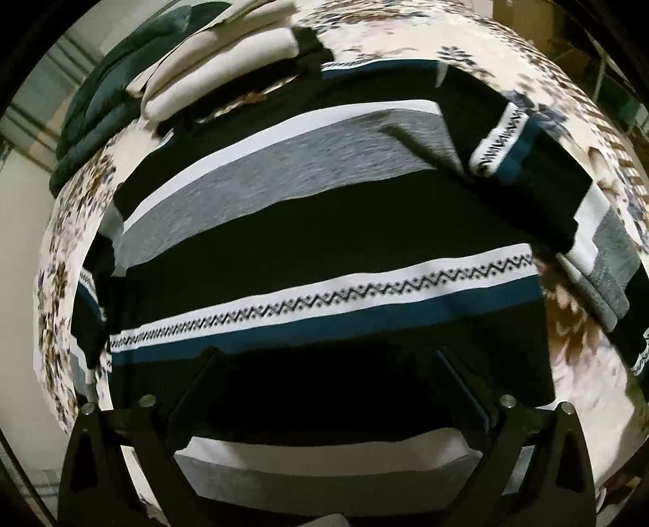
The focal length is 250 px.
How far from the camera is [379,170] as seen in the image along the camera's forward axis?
19.1 centimetres

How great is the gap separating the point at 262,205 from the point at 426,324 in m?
0.171

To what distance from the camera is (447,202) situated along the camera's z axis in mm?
169

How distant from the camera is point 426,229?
0.555ft

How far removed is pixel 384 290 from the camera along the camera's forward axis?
168 mm

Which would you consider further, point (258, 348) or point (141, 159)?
point (141, 159)

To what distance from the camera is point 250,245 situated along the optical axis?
20.8 centimetres

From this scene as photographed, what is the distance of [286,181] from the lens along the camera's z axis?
213 mm

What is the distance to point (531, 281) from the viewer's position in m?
0.136

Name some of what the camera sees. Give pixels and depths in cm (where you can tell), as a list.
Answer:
- floral bedspread [60,251]
- striped sweater [308,226]: 19.7 cm
- dark green blanket [109,93]

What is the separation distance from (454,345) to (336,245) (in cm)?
11.2

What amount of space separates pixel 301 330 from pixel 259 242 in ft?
0.277

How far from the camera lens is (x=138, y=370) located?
21.3 cm

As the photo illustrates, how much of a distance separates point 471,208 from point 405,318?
0.100 m

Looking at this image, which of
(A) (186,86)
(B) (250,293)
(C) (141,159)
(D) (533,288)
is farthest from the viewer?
(C) (141,159)

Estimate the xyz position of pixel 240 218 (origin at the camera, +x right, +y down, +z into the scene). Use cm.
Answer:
(-8.0, -5.2, 21.9)

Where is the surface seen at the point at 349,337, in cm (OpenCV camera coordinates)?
(1.6, 4.4, 16.7)

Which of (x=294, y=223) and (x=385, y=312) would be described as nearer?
(x=385, y=312)
